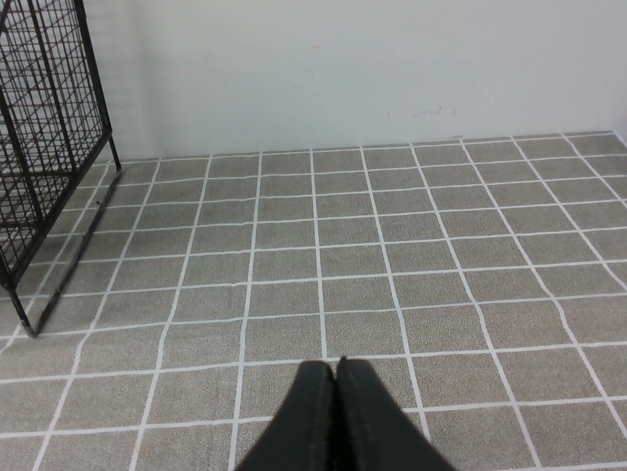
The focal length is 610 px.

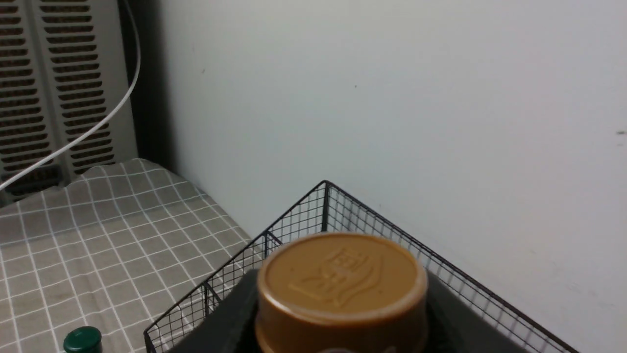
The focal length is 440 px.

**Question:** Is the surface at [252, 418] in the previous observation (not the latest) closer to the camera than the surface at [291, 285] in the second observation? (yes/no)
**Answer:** No.

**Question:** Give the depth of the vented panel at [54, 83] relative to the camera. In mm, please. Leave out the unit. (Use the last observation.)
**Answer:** 793

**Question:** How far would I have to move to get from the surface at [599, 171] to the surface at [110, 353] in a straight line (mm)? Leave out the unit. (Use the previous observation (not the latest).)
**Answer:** 479

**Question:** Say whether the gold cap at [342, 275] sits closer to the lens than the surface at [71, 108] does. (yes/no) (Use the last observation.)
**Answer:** Yes.

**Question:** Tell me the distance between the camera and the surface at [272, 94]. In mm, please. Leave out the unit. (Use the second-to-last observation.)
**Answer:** 615

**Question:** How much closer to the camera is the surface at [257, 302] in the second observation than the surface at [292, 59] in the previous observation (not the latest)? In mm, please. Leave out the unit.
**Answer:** 500

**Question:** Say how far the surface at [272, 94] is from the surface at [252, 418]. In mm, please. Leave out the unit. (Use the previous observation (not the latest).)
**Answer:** 358

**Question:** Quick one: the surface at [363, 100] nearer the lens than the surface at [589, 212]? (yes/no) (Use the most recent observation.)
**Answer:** No.

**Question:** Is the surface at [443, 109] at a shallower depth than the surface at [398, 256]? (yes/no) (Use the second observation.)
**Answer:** No.

